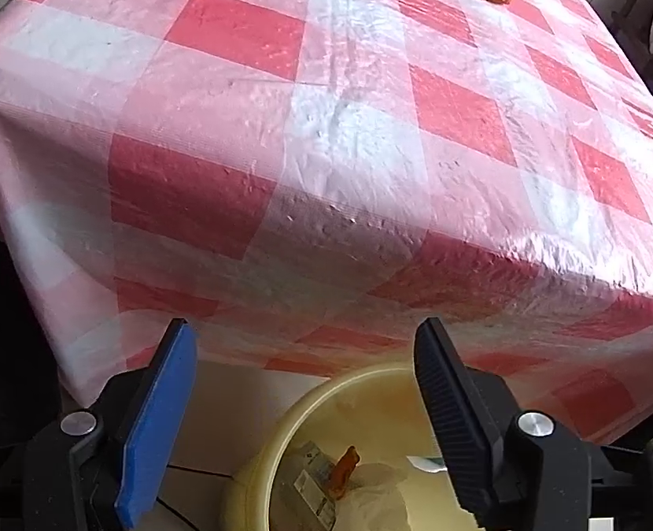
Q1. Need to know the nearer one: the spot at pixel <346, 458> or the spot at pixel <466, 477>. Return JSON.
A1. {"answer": "spot at pixel <466, 477>"}

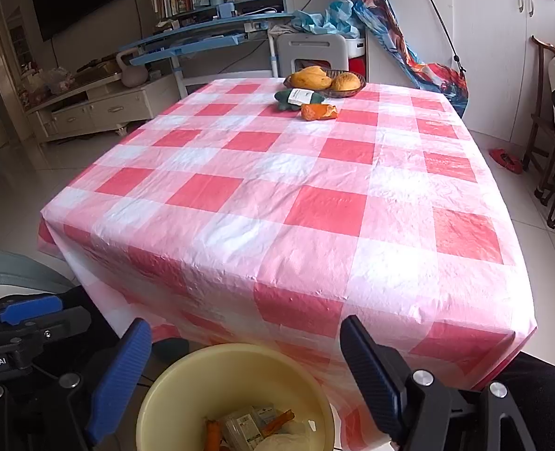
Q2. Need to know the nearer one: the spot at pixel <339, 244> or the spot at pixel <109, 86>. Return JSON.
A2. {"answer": "spot at pixel <339, 244>"}

